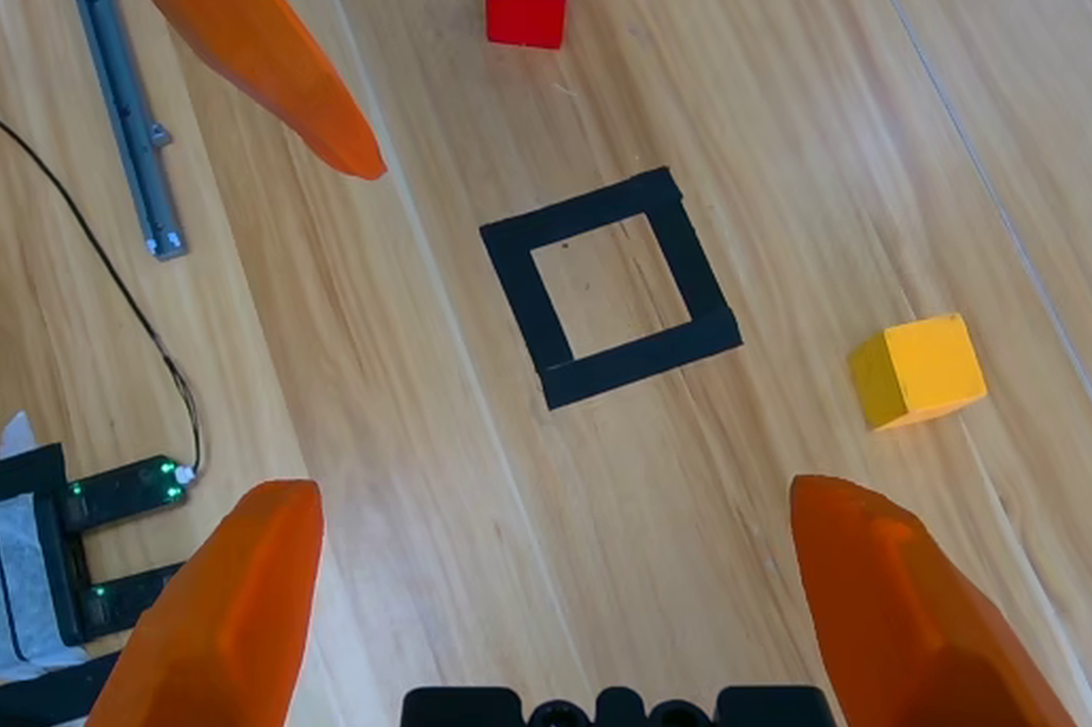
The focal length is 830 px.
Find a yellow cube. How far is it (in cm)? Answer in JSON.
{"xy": [914, 369], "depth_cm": 37.0}
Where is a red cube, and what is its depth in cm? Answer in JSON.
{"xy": [518, 13], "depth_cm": 41.8}
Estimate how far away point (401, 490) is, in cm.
39.8
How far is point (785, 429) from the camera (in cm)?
40.5
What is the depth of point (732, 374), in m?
0.410
